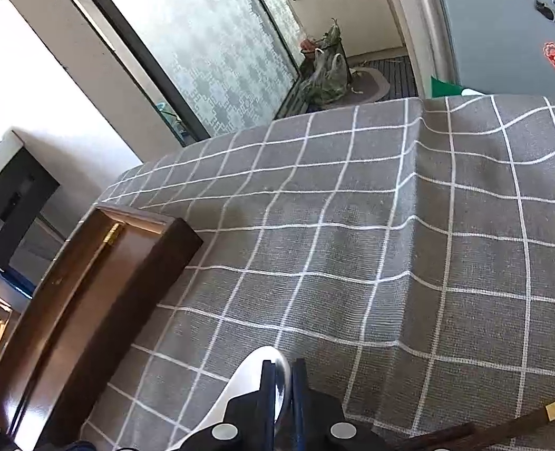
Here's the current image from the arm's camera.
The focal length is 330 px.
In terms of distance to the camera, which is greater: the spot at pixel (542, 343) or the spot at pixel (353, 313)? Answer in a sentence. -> It's the spot at pixel (353, 313).
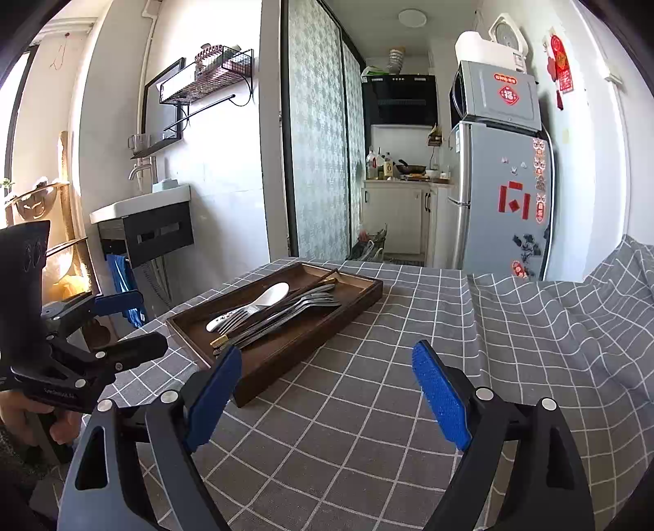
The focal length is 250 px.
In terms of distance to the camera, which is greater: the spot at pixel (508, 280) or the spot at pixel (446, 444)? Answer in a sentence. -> It's the spot at pixel (508, 280).
